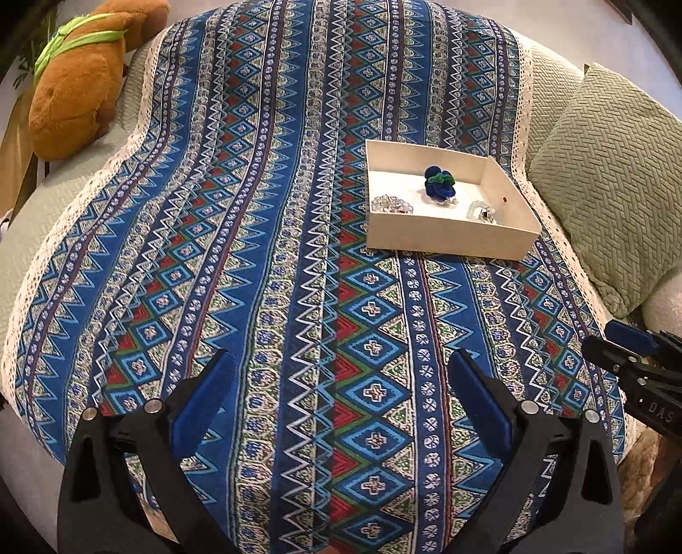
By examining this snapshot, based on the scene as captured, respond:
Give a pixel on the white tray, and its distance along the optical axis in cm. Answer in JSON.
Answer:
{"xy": [447, 239], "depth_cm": 25.5}

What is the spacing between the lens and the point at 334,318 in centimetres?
22.4

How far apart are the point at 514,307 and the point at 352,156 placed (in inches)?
12.86

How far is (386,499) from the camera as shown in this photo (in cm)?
13.1

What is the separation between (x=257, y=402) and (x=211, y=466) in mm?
66

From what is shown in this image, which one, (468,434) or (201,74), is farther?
(201,74)

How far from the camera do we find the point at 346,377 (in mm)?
191

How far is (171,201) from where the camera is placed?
12.04 inches

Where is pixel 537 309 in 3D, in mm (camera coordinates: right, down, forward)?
(216, 34, 229)

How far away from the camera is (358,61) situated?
0.328 m

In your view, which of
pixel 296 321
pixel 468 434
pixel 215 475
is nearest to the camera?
pixel 215 475

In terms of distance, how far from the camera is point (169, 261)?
10.28 inches

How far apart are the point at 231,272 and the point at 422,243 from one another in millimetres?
199

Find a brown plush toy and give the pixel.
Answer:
(81, 85)

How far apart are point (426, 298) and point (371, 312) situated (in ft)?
0.180

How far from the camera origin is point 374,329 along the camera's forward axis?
218mm

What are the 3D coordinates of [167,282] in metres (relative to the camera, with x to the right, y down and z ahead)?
(-0.188, 0.004, 0.242)

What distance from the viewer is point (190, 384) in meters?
0.076

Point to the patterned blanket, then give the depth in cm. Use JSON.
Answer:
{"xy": [238, 239], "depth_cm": 28.4}
